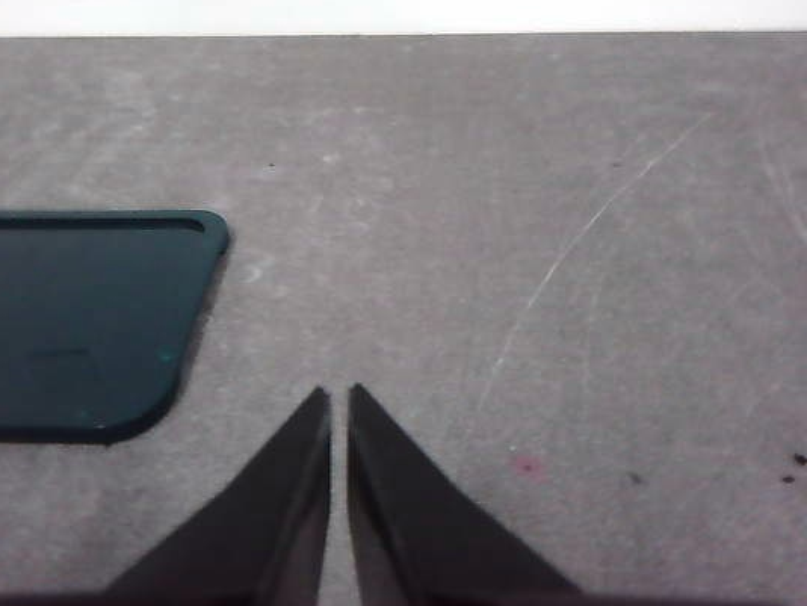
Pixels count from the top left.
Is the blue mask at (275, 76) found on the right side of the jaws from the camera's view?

This image doesn't seem to have a blue mask in it.

